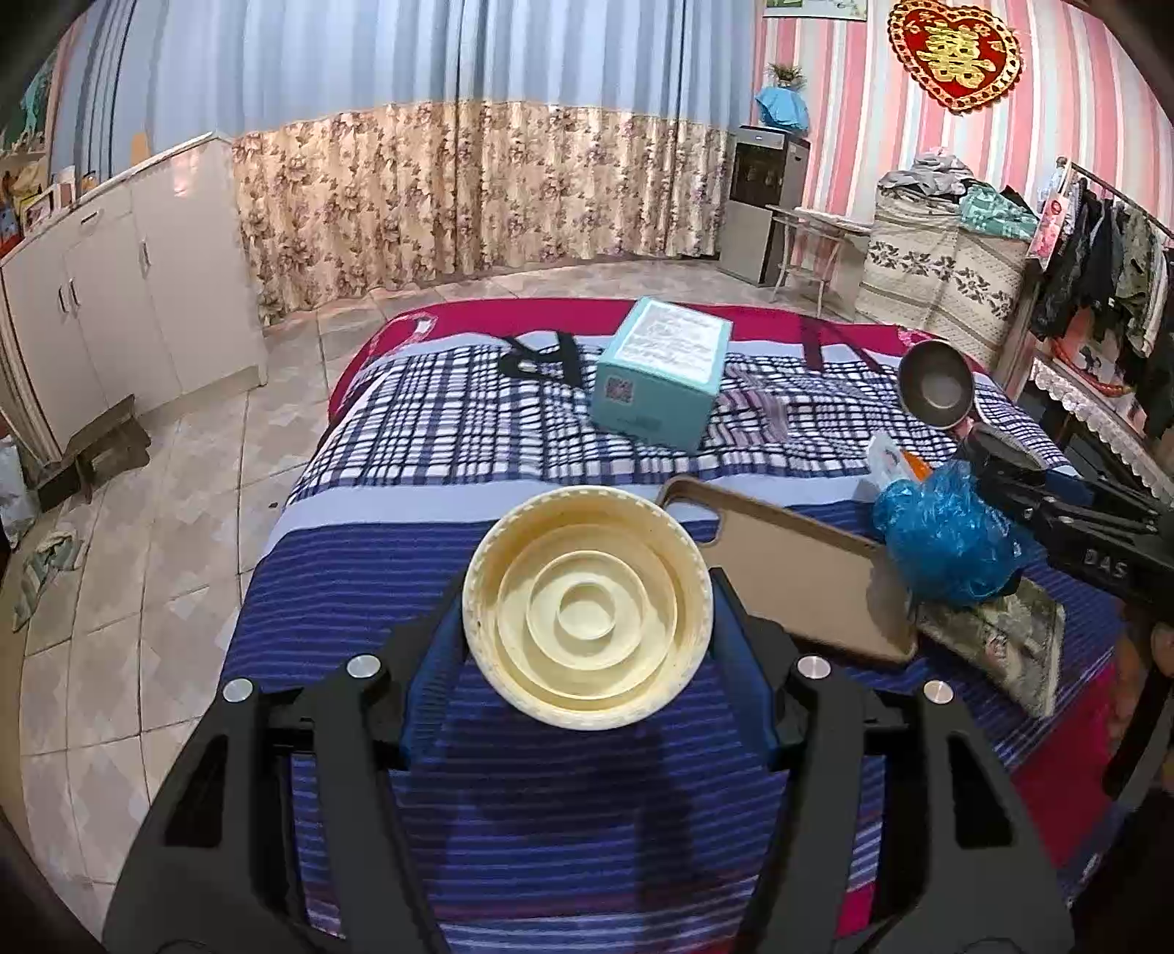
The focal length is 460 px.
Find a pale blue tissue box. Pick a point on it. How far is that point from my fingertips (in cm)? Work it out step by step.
Where the fingertips would meet: pixel (586, 585), depth ≈ 13.1 cm
Pale blue tissue box: pixel (658, 376), depth ≈ 24.6 cm
Forward = object depth - fingertip depth = 24.6 - 13.1 = 11.5 cm
Right of the fingertips ≈ 4.0 cm
Down from the fingertips ≈ -8.5 cm
Total distance = sqrt(forward^2 + right^2 + down^2) = sqrt(11.5^2 + 4.0^2 + (-8.5)^2) = 14.8 cm
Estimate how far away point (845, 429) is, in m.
0.306
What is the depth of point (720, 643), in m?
0.090
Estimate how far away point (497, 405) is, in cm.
28.9
